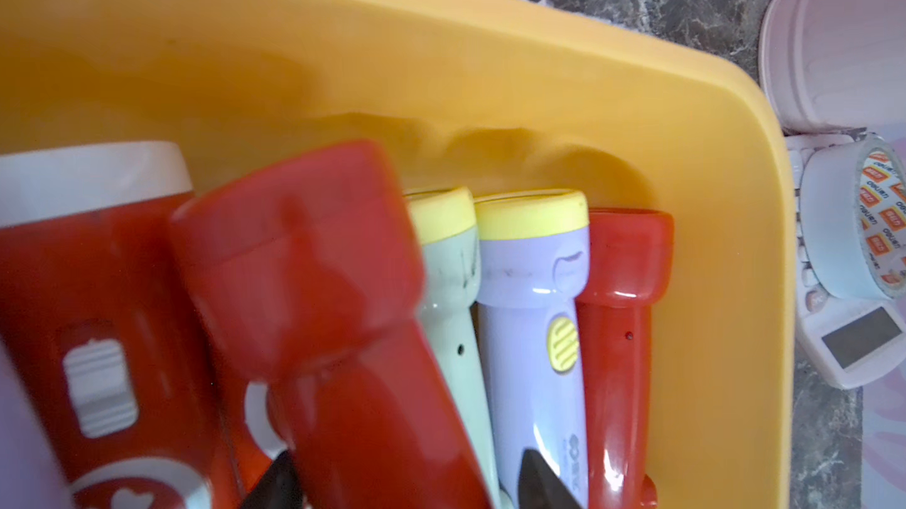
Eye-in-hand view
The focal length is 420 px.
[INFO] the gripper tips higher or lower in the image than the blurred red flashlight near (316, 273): lower
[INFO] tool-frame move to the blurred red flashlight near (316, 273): left: 0.7 inches, up: 1.9 inches, forward: 0.0 inches
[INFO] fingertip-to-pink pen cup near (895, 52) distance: 12.1 inches
